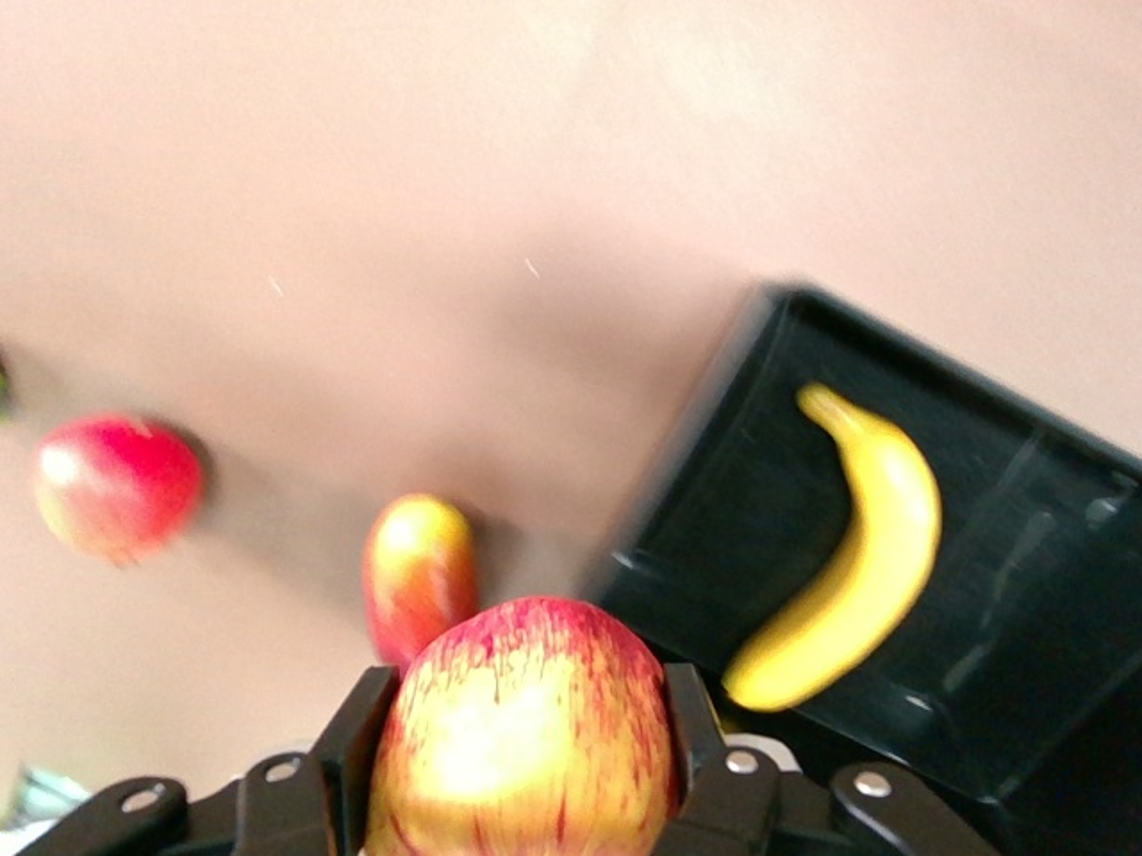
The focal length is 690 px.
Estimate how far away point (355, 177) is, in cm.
35.5
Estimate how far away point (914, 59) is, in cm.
30.9
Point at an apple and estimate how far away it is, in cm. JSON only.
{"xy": [521, 723], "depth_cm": 12.5}
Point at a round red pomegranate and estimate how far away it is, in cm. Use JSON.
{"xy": [116, 487], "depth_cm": 36.7}
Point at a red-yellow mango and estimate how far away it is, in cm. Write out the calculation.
Location: (420, 575)
Edge pixels: (362, 585), (476, 576)
Apparent size = √((476 - 362)² + (585 - 576)²) = 114 px
True size ≈ 6.3 cm
Depth = focal length × true size / apparent size = 690 × 6.3 / 114 = 38.1 cm
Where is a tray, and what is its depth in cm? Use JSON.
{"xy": [1053, 716], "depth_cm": 41.1}
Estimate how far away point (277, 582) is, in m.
0.45
